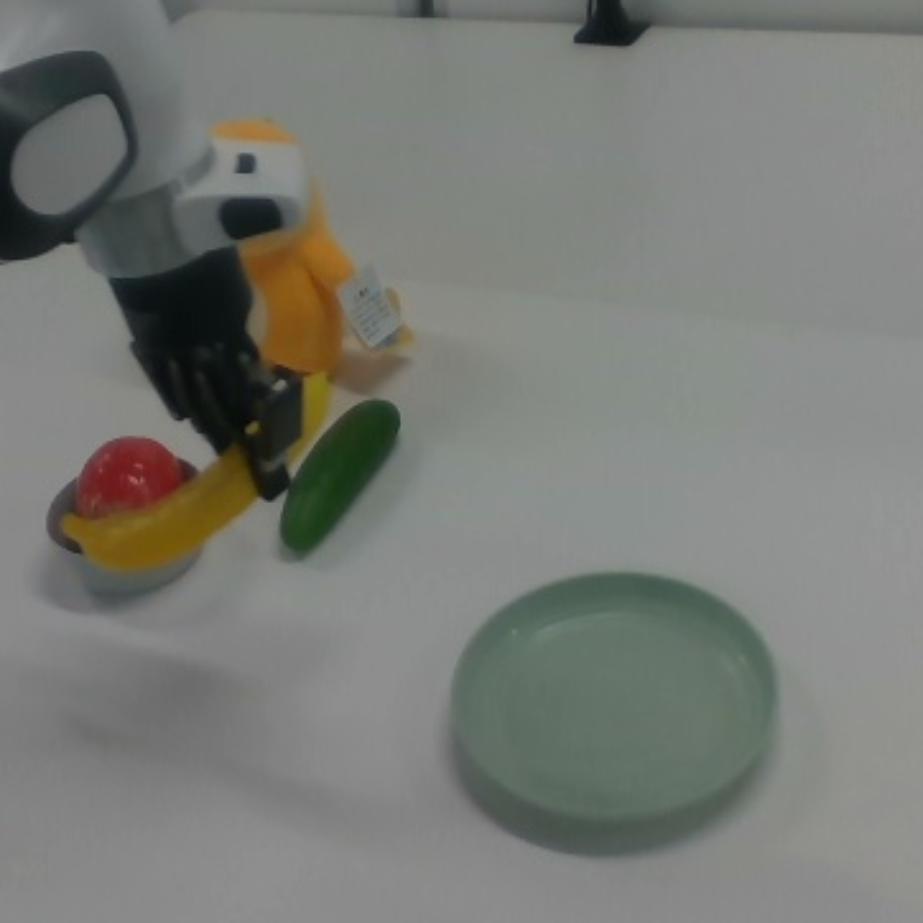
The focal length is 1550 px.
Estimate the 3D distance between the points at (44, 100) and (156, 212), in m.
0.11
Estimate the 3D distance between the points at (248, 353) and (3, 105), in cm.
22.7
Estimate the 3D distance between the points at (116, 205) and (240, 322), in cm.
10.7
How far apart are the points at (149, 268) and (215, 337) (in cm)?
6.0
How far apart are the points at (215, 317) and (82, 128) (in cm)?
16.0
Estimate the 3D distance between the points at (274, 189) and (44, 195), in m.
0.14
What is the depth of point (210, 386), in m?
0.88
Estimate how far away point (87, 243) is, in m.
0.82
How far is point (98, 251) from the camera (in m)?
0.82
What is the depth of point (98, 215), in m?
0.80
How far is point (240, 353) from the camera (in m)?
0.87
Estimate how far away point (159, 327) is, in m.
0.84
